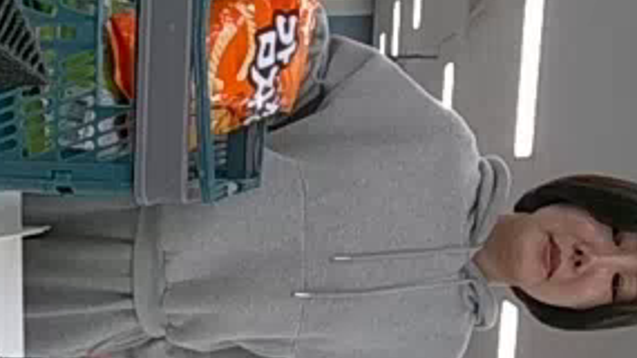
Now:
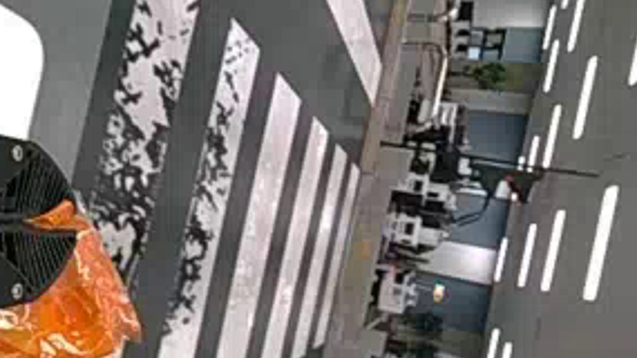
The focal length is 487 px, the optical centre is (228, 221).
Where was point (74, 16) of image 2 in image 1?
out of view
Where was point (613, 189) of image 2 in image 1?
[450, 65]
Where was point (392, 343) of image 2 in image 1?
hidden
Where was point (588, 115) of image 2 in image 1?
[423, 4]
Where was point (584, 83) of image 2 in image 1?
out of view
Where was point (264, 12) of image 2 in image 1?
out of view
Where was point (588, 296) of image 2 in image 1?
hidden
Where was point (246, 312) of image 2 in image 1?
hidden
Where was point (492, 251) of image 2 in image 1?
hidden
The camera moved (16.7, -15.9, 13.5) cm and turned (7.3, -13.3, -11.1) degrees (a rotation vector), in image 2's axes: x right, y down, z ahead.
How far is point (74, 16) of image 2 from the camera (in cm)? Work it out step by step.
In image 1: out of view, so can't triangulate
Estimated depth ≈ 152.1 cm
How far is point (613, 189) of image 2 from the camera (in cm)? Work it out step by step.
In image 1: (450, 65)
Lens distortion: small
Corrected for the turn = (450, 65) rotated by (-7.3, 13.3, 11.1) degrees = (621, 175)
Parallax in y = 175 - 189 = -14 px
Pixels from centre = 175 - 221 = -46 px
Depth = (focal length · move down - pixels from centre · move ahead) / parallax = (487 · (-15.9) - (-46) · 13.5) / (-14) = (-7743.3 - (-621)) / (-14) = -7122.3 / (-14) = 508.7 cm
